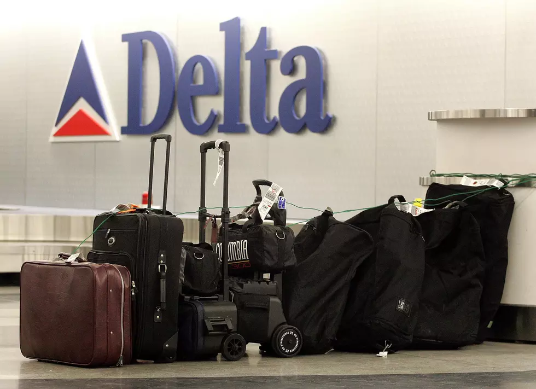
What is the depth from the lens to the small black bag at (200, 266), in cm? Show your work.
Opposite edges: (201, 243), (201, 296)
Real size across the line of sight: about 21.4 cm
Size in pixels = 296 - 243 = 53 px
Focal length: about 1650 px
Distance = focal length * real size / size in pixels = 1650 * 21.4 / 53 = 666.2 cm
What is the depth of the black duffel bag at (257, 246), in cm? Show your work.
Opposite edges: (227, 249), (294, 249)
Real size across the line of sight: about 27.5 cm
Size in pixels = 294 - 227 = 67 px
Distance = focal length * real size / size in pixels = 1650 * 27.5 / 67 = 677.2 cm
